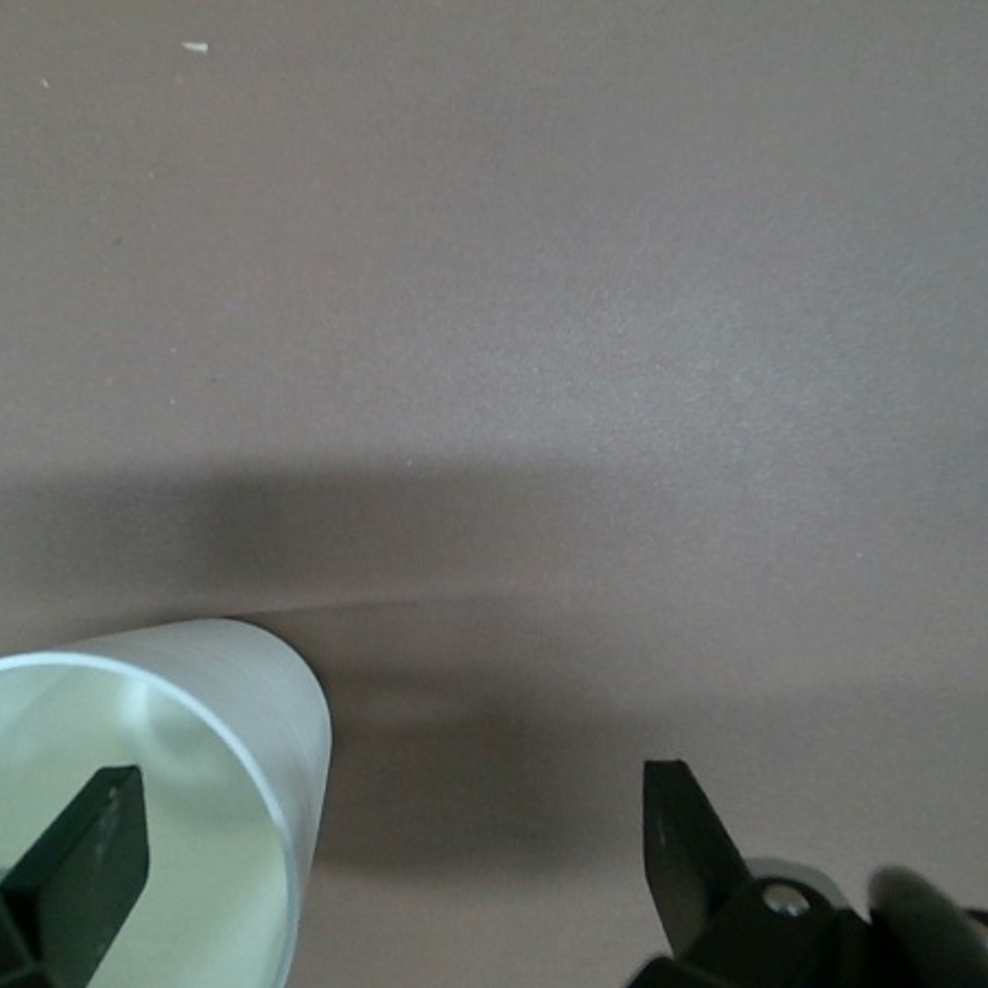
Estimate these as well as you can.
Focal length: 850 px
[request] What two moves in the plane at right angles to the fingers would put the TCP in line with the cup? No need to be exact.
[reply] 27 millimetres to the left, then 27 millimetres up
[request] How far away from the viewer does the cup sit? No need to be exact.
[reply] 130 millimetres
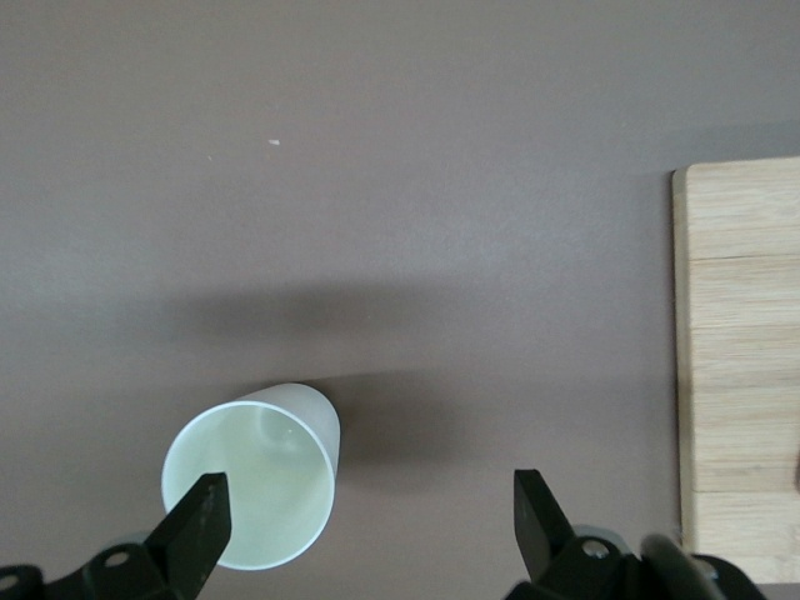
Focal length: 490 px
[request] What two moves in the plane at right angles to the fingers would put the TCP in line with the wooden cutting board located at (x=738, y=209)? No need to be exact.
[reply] 195 millimetres to the right, then 98 millimetres up
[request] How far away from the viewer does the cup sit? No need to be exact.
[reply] 288 millimetres
